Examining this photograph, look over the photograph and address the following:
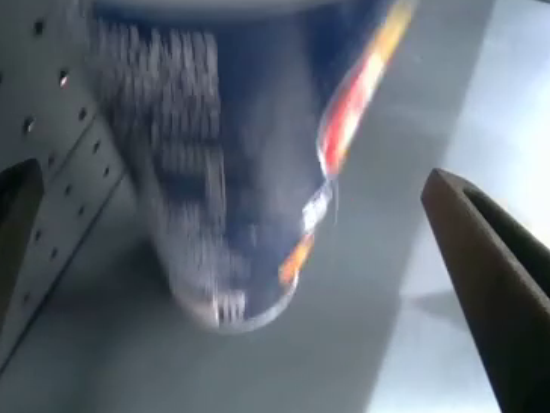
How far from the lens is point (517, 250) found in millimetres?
102

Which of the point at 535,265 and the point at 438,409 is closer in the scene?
the point at 535,265

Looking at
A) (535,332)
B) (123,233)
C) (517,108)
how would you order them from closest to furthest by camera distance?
(535,332)
(123,233)
(517,108)

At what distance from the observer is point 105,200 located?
0.253 meters

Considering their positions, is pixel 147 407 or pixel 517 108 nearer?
pixel 147 407

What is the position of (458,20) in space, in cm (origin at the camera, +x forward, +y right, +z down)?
(34.6, 11.9, -12.2)

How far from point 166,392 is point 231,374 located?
1.22 inches

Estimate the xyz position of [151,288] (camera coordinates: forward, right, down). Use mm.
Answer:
(239, -61, 40)

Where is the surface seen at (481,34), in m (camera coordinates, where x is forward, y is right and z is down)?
(0.341, 0.131, -0.111)

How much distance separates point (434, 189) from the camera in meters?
0.125

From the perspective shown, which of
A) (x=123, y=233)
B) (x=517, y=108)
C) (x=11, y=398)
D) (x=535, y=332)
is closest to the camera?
(x=535, y=332)

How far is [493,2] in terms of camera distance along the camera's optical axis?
356 mm

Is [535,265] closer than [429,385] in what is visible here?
Yes

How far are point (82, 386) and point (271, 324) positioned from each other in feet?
0.305

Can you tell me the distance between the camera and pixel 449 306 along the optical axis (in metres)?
0.252

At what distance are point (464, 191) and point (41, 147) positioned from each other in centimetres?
14.7

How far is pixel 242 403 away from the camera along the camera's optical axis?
0.221 metres

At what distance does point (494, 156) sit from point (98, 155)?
0.708 feet

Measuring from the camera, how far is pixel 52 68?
0.168 metres

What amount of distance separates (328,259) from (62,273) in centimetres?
13.5

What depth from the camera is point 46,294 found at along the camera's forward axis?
0.226 m

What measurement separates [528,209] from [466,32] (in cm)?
12.9

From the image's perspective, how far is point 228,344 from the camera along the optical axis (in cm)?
23.2
